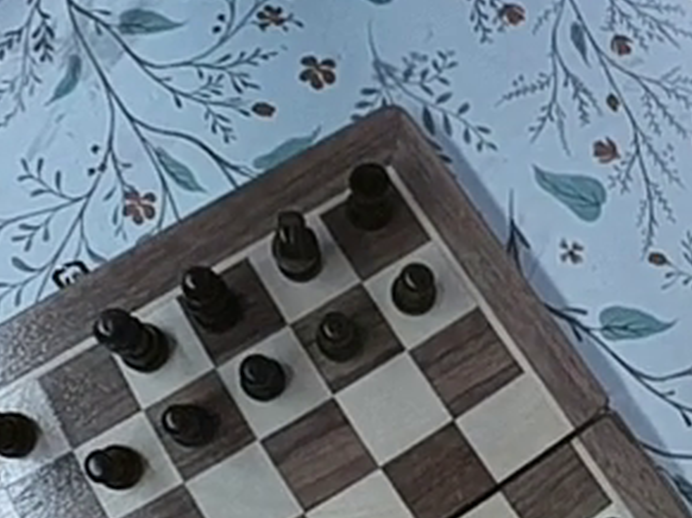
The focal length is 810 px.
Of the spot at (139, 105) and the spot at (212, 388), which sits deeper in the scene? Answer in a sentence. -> My answer is the spot at (139, 105).
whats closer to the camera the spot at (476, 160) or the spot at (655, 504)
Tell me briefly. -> Closer: the spot at (655, 504)
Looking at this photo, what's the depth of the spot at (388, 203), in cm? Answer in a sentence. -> The depth is 29.6 centimeters.
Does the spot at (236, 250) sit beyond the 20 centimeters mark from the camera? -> yes
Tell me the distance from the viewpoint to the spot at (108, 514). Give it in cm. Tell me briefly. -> Roughly 27.1 centimeters.
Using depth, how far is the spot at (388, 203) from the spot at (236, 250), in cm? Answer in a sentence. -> They're about 5.9 centimeters apart.
